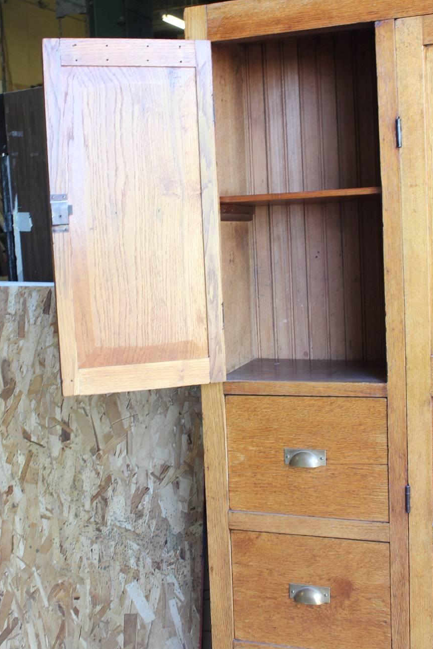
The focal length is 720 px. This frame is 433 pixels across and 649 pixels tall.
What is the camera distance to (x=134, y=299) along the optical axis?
1586mm

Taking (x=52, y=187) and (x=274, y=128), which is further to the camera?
(x=274, y=128)

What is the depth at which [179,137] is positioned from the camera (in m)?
1.55

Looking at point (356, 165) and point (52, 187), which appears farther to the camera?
point (356, 165)

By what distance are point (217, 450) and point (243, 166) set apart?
2.64ft

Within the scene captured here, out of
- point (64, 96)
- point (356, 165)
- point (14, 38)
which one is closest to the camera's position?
point (64, 96)

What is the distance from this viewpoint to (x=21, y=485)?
2369 mm

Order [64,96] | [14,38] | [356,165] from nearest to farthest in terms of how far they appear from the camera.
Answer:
[64,96], [356,165], [14,38]

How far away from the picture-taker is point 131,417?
90.8 inches

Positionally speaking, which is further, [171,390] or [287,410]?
[171,390]

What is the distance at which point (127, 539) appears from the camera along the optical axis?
2296 mm

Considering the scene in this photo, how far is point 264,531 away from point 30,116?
1797 millimetres

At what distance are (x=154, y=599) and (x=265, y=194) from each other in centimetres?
131

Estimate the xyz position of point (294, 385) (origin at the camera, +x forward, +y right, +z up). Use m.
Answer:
(1.71, 0.18, -0.14)

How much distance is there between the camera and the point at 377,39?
1558 mm

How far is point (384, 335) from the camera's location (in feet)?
6.71

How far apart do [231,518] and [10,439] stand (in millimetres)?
928

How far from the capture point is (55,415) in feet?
7.67

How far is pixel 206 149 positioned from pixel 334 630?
1169mm

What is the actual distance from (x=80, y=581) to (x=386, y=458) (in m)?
1.17

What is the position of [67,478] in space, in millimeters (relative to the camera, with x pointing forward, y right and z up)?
(2337, -481, -498)

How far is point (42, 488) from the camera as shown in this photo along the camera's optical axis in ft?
7.72

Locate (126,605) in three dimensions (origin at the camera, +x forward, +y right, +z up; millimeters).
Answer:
(2292, -285, -886)
